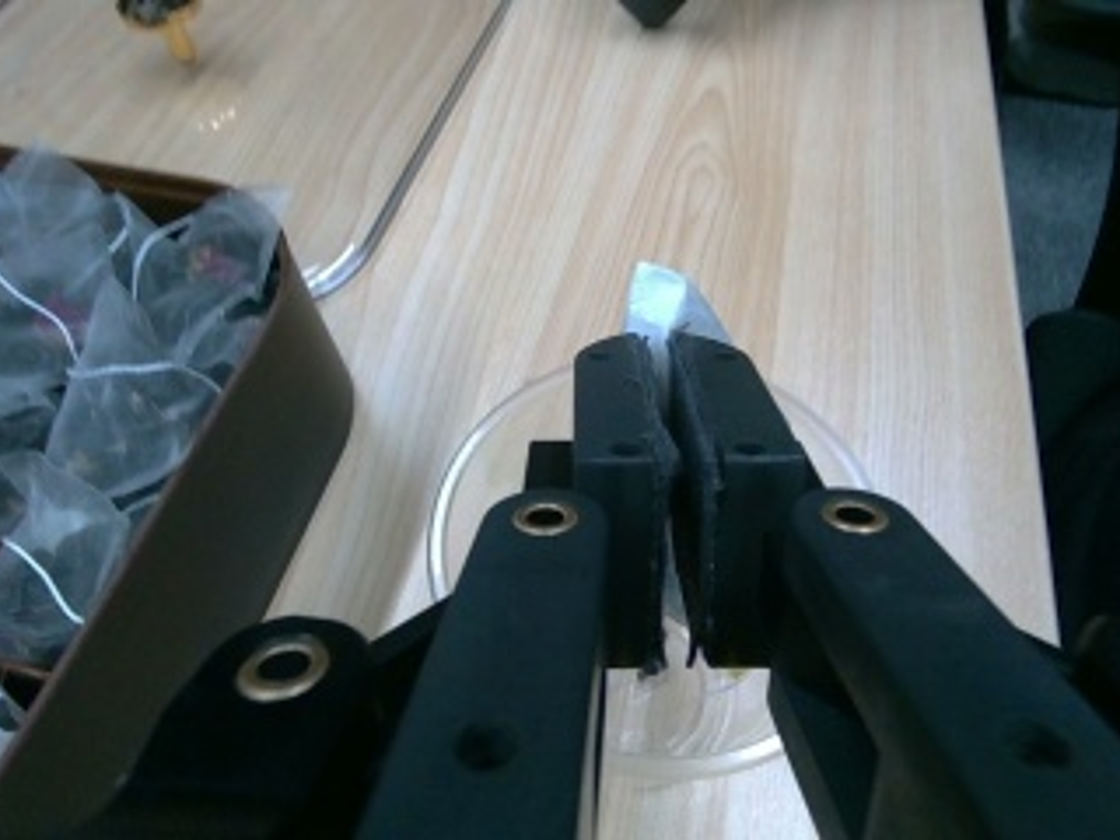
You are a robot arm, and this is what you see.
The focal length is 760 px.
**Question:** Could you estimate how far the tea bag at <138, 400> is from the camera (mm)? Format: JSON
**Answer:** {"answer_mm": 173}

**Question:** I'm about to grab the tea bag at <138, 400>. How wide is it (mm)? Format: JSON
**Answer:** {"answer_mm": 30}

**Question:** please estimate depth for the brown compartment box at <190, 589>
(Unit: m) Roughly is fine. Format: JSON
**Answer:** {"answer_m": 0.17}

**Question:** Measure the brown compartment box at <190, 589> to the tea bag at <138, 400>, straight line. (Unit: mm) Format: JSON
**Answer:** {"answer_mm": 45}

